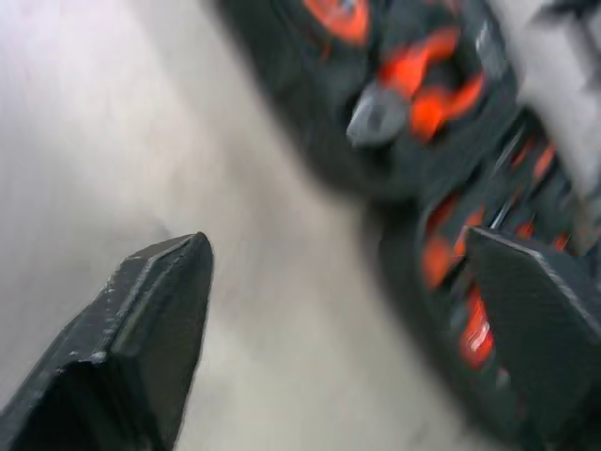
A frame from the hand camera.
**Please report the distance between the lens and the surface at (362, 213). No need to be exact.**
about 16 cm

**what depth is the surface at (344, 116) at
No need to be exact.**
about 15 cm

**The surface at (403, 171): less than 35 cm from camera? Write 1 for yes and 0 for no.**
1

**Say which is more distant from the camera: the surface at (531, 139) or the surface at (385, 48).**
the surface at (531, 139)

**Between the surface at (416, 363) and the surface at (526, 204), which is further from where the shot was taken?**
the surface at (526, 204)

